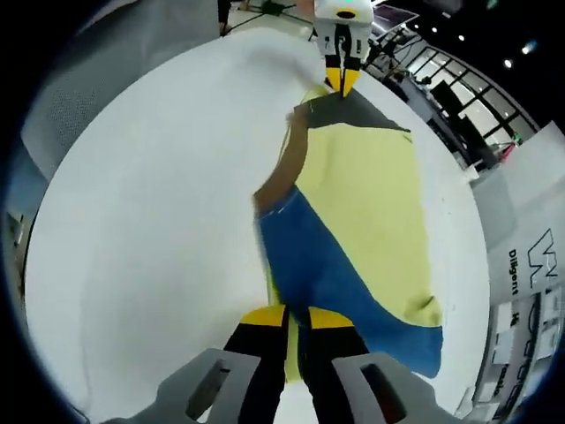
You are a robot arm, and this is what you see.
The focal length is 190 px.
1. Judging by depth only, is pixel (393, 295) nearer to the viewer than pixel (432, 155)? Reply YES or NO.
YES.
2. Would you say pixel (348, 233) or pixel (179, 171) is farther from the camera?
Comparing how far pixel (348, 233) and pixel (179, 171) are from the camera, the farther is pixel (348, 233).
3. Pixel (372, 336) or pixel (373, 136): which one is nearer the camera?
Checking pixel (372, 336) against pixel (373, 136), the one with less depth is pixel (372, 336).
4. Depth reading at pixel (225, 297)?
In this image, the depth of pixel (225, 297) is roughly 10.8cm.
